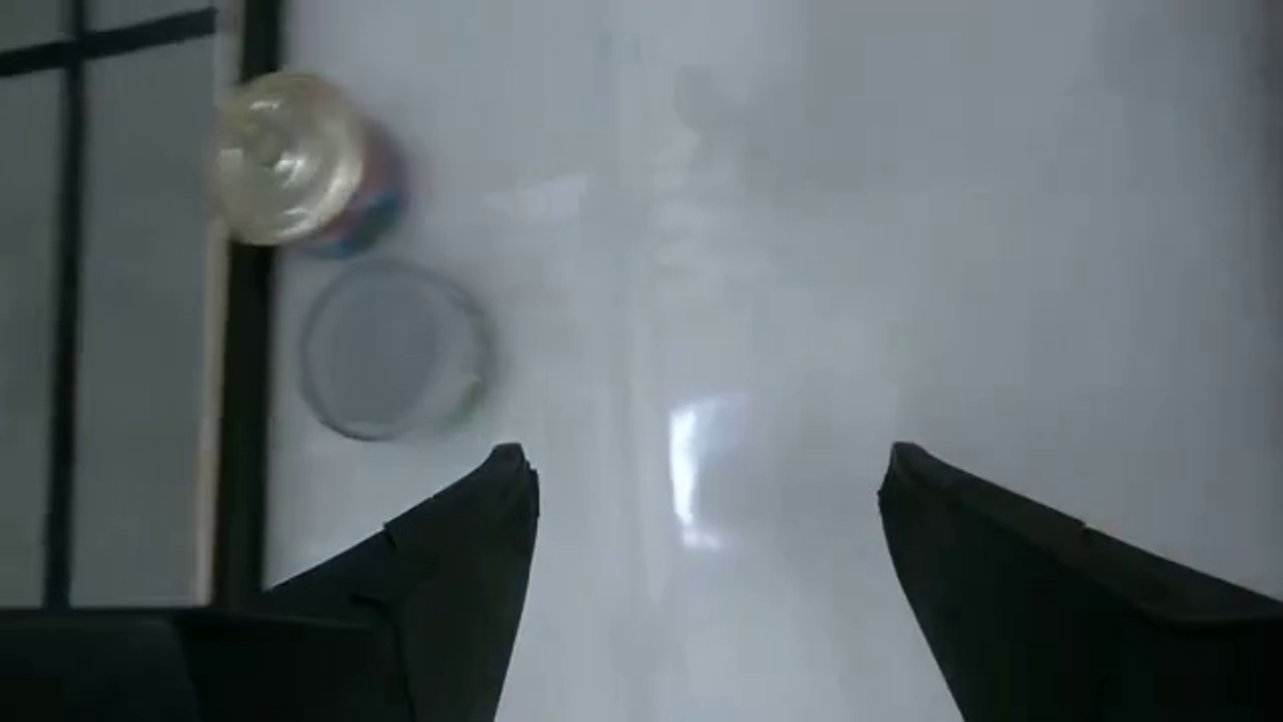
**Question:** How far should the jaws open to grab the silver-lidded can at column 293, row 165 in cm? No need to be exact.
**Answer:** 9 cm

**Question:** Tell me the distance from the camera to the silver-lidded can at column 293, row 165. Answer in cm. No need to be exact.
**Answer:** 30 cm

